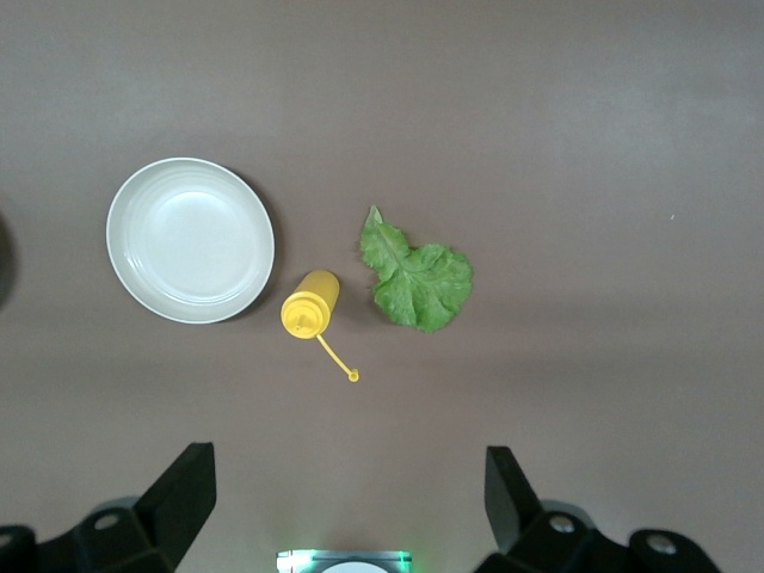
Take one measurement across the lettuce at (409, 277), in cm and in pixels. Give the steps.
Physical span: about 14.3 cm
Endpoints: (362, 252), (461, 306)
Apparent span = sqrt((461 - 362)^2 + (306 - 252)^2) = 113 px
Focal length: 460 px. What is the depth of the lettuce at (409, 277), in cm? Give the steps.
Distance from the camera = focal length * physical span / apparent span = 460 * 14.3 / 113 = 58.2 cm
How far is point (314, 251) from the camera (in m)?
0.57
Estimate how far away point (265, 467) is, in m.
0.64
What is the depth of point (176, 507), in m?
0.12
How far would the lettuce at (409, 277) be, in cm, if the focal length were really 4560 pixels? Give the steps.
Distance from the camera = focal length * physical span / apparent span = 4560 * 14.3 / 113 = 577.1 cm
